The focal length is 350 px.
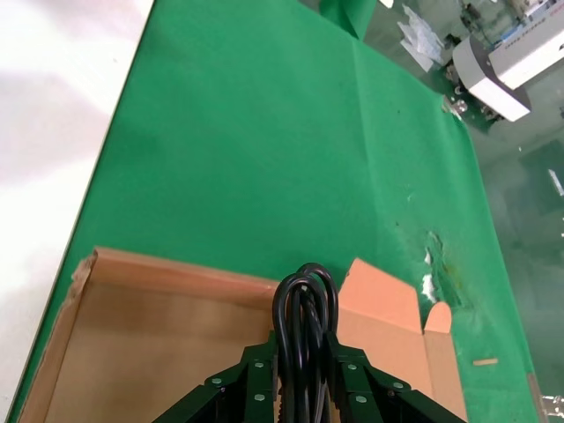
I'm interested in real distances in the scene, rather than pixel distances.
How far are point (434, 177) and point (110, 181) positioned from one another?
1.527ft

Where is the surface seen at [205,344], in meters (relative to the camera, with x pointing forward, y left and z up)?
(0.263, 0.060, -0.100)

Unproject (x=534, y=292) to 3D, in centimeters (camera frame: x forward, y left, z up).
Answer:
(204.3, -150.0, -46.9)

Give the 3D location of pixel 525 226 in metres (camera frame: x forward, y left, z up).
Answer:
(2.314, -1.637, -0.083)

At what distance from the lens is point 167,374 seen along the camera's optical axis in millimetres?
240

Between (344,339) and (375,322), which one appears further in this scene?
(375,322)

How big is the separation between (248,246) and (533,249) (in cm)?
255.4

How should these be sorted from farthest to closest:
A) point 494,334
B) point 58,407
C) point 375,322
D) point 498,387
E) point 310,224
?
point 494,334 > point 498,387 > point 310,224 > point 375,322 > point 58,407

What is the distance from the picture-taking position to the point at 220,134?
0.355m

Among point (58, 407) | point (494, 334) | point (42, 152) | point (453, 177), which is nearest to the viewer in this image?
point (58, 407)

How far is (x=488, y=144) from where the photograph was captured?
8.185 ft

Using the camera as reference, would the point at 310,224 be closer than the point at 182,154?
No

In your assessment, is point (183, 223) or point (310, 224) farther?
point (310, 224)

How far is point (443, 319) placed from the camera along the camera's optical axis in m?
0.407

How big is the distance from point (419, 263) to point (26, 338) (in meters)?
0.402

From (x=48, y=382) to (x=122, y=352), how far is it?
45 millimetres

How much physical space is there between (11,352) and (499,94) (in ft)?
9.681

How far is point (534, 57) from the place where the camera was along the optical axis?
7.493ft

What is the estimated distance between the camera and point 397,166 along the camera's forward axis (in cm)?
50.2

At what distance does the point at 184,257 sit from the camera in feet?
0.928

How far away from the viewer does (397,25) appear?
2502 millimetres

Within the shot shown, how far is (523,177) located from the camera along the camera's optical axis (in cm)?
260.1

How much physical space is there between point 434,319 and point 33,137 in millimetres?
430
